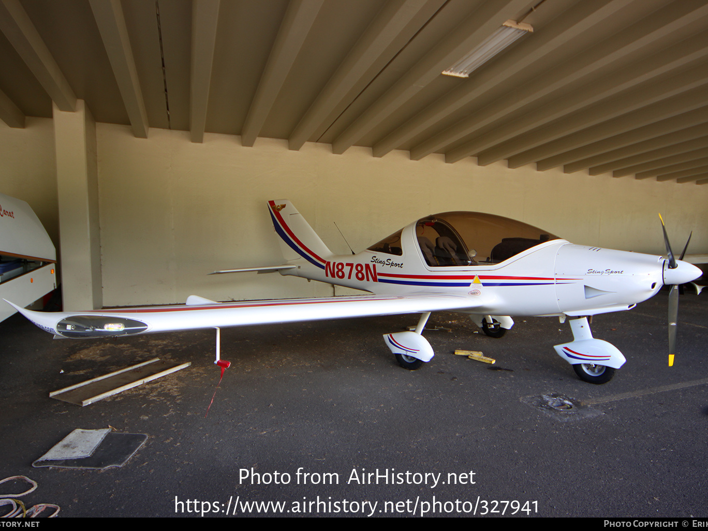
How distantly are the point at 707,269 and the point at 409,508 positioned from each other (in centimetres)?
1556

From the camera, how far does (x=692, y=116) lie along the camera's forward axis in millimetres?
5976

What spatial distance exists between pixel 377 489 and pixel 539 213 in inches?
381

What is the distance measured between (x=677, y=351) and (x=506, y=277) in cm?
251

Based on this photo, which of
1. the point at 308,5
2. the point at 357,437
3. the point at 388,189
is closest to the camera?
the point at 357,437

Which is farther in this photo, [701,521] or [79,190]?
[79,190]

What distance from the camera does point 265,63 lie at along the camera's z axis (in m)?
4.54

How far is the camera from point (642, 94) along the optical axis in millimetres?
5148

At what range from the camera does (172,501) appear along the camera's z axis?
1717 mm

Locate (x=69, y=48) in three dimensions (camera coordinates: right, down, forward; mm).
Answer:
(-3346, -2547, 4121)

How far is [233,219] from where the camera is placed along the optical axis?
7.23 meters

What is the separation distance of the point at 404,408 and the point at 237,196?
590cm

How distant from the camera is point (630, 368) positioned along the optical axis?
3.49 meters

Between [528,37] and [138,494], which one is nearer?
[138,494]

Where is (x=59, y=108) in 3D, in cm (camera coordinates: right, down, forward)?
(-451, -240, 536)

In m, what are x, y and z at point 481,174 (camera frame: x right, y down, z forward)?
(3.31, -2.37, 9.03)

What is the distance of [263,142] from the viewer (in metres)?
7.33

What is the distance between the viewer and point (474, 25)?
3480 mm

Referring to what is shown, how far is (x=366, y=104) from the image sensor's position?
573 centimetres

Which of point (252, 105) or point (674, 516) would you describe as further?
point (252, 105)

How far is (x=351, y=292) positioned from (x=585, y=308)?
586 centimetres

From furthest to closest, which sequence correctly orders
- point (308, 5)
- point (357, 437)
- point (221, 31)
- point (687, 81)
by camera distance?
point (687, 81) → point (221, 31) → point (308, 5) → point (357, 437)

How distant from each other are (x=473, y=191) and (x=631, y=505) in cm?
812
